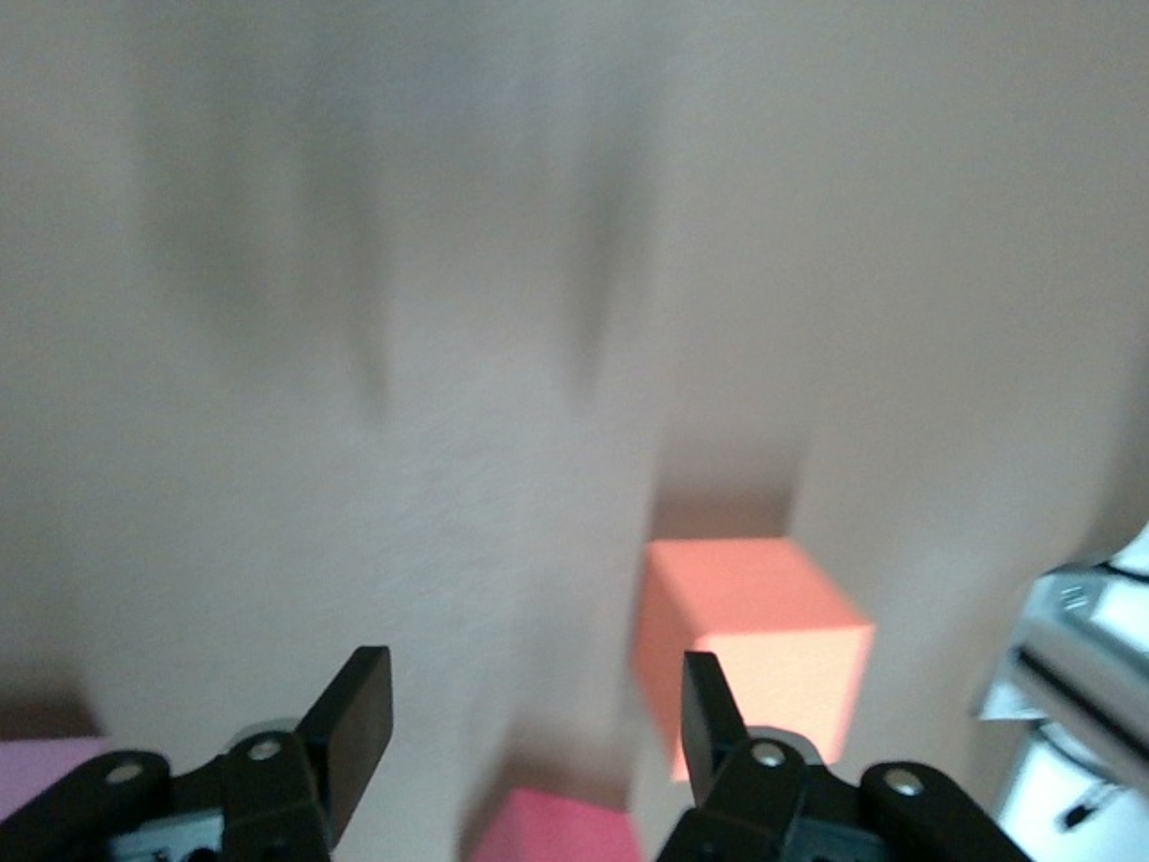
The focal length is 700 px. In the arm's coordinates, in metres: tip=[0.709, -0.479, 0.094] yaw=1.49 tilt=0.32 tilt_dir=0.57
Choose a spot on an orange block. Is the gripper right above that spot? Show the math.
Orange block: pixel (751, 602)
Spot straight below the gripper: (496, 519)
Error right in the image: about 0.082 m
Error up in the image: about -0.021 m
Image right, in the arm's axes = (cos(yaw), sin(yaw)) = (cos(1.49), sin(1.49)) = (0.081, 0.997)
Image up, in the arm's axes = (-sin(yaw), cos(yaw)) = (-0.997, 0.081)
Move = error right * image right + error up * image up = 0.082 * (0.081, 0.997) + (-0.021) * (-0.997, 0.081) = (0.028, 0.080) m
New position = tip + move = (0.709, -0.479) + (0.028, 0.080) = (0.737, -0.399) m
Distance to move = sqrt(0.028^2 + 0.080^2) = 0.085 m
Lined up (within 0.02 m)? 0.085 >= 0.02, so no
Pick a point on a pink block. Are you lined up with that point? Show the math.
Pink block: pixel (541, 826)
Spot straight below the gripper: (496, 519)
Error right in the image: about 0.008 m
Error up in the image: about -0.136 m
Image right, in the arm's axes = (cos(yaw), sin(yaw)) = (cos(1.49), sin(1.49)) = (0.081, 0.997)
Image up, in the arm's axes = (-sin(yaw), cos(yaw)) = (-0.997, 0.081)
Move = error right * image right + error up * image up = 0.008 * (0.081, 0.997) + (-0.136) * (-0.997, 0.081) = (0.136, -0.003) m
New position = tip + move = (0.709, -0.479) + (0.136, -0.003) = (0.845, -0.482) m
Distance to move = sqrt(0.136^2 + (-0.003)^2) = 0.136 m
Lined up (within 0.02 m)? 0.136 >= 0.02, so no
